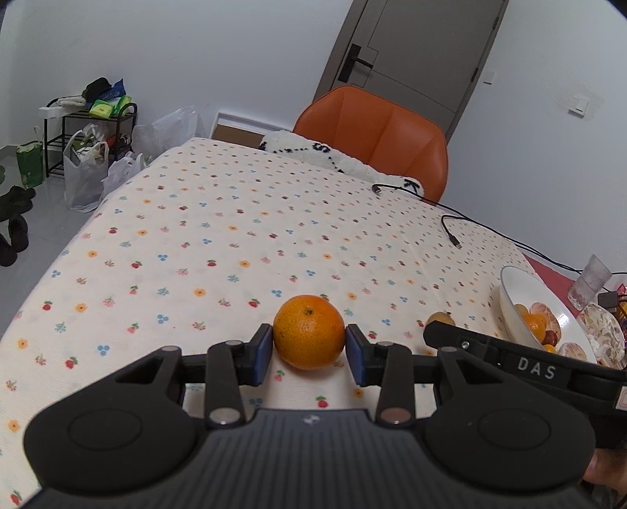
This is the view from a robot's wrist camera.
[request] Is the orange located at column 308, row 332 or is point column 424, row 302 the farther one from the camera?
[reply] point column 424, row 302
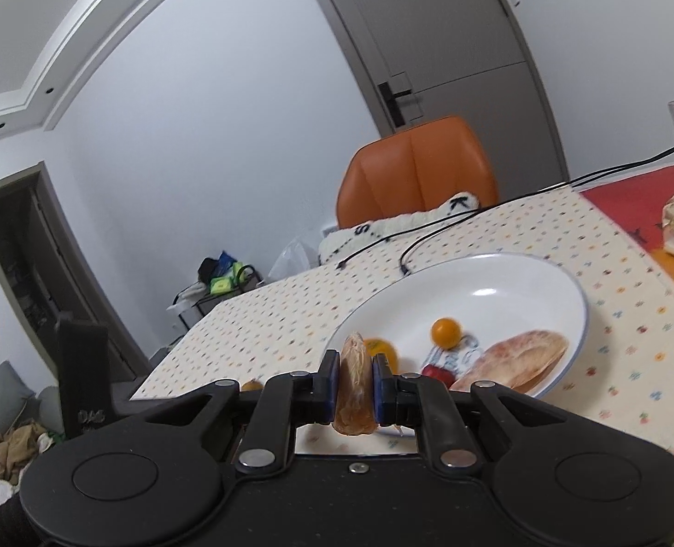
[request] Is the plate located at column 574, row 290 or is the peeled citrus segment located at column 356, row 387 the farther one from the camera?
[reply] the plate
